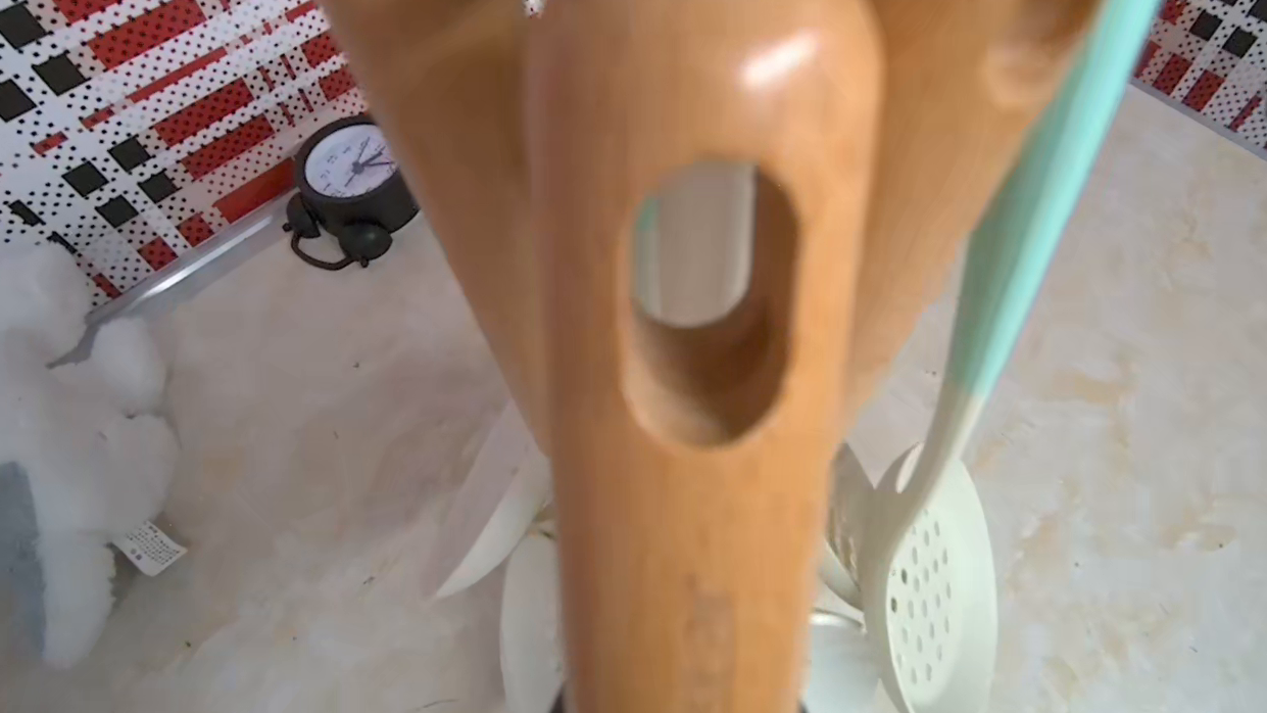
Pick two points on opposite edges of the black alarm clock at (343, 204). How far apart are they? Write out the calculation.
Real span ≈ 10.5 cm
Edges: (311, 136), (371, 260)
Span in the image = sqrt((371 - 311)^2 + (260 - 136)^2) = 138 px
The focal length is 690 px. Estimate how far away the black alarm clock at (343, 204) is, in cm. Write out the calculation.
Distance from the camera = focal length * real span / span in the image = 690 * 10.5 / 138 = 52.5 cm
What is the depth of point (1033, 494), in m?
0.436
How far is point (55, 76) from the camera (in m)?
0.426
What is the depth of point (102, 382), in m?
0.409
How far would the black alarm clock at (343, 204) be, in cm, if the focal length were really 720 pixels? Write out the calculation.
Distance from the camera = focal length * real span / span in the image = 720 * 10.5 / 138 = 54.8 cm
